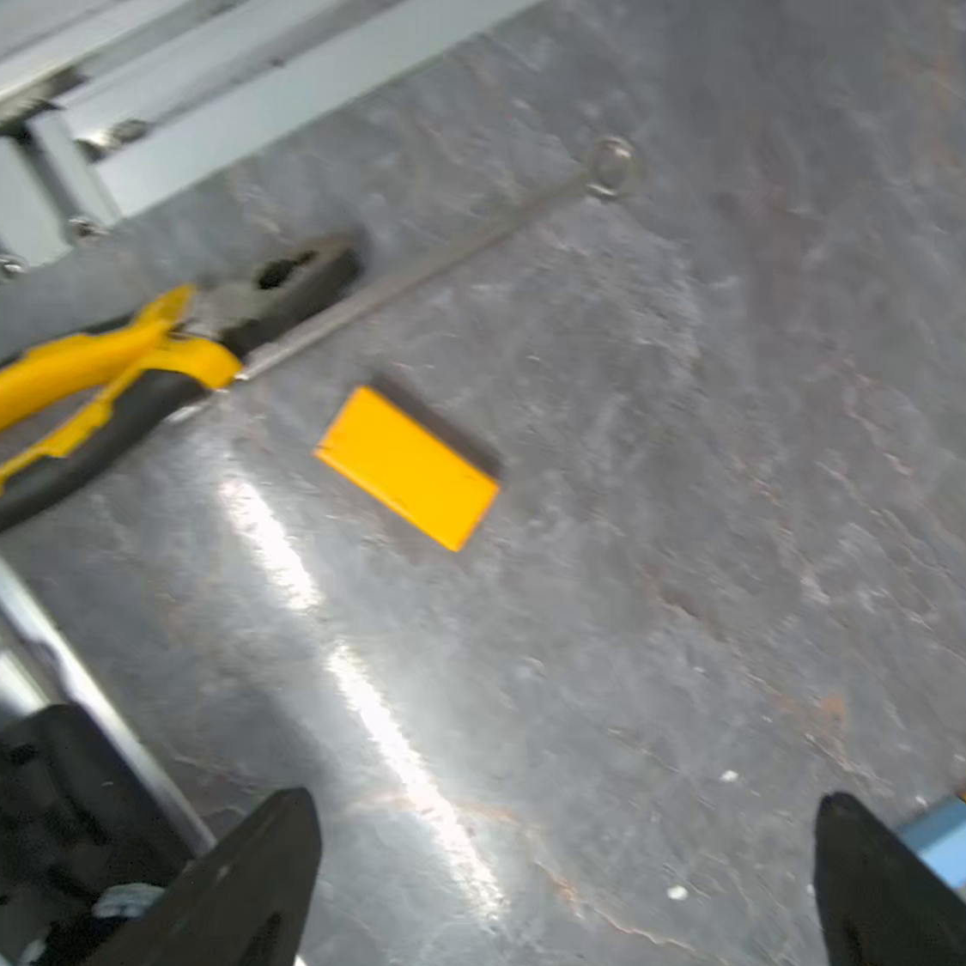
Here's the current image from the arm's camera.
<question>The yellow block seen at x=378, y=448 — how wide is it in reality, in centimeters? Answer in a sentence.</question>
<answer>To grasp the yellow block seen at x=378, y=448, the gripper must open about 2.9 centimeters.</answer>
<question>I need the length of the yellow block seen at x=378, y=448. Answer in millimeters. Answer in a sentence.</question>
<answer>Along its longest axis, the yellow block seen at x=378, y=448 measures 61 millimeters.</answer>
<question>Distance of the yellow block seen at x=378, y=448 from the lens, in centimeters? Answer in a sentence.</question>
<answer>The camera sees the yellow block seen at x=378, y=448 at a depth of 20.7 centimeters.</answer>
